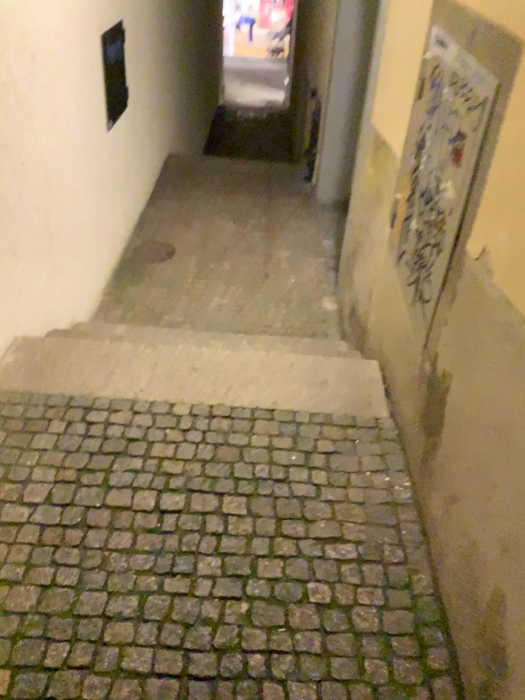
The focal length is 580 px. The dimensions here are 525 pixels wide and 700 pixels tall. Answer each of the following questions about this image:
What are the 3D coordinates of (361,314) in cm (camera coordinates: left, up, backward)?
(-47, 13, -277)

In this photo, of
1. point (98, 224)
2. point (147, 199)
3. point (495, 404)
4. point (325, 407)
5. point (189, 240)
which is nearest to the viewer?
point (495, 404)

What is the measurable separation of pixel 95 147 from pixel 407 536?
8.39ft

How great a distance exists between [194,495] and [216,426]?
0.30 meters

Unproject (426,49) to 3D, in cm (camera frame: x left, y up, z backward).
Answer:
(-50, 89, -178)

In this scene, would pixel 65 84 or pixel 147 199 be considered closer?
pixel 65 84

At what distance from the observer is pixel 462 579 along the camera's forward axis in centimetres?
126

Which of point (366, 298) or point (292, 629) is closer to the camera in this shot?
point (292, 629)

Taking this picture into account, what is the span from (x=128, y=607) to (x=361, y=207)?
7.11 feet

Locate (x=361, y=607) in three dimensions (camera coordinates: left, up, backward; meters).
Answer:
(-0.23, -0.62, -1.36)

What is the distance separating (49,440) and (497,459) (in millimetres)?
1290

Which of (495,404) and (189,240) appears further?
(189,240)

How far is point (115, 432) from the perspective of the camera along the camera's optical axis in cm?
183

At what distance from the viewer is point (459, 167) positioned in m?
1.43

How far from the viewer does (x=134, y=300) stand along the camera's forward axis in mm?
3455

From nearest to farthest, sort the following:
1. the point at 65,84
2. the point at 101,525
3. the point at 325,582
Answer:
1. the point at 325,582
2. the point at 101,525
3. the point at 65,84

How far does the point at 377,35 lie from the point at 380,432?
1.94m

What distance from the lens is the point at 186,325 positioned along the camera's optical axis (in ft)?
10.6

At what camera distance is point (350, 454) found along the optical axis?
180cm

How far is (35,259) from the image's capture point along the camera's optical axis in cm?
238

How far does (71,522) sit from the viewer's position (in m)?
1.52

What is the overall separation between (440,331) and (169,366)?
1.04 m

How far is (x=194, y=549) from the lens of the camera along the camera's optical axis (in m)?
1.48
